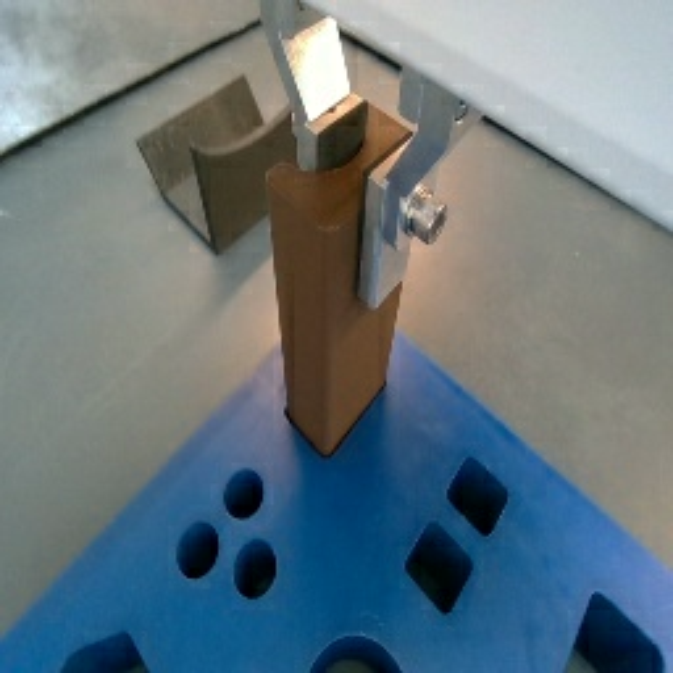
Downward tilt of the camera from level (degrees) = 52
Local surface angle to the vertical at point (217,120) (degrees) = 33
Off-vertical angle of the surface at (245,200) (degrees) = 1
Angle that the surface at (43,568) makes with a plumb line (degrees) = 90
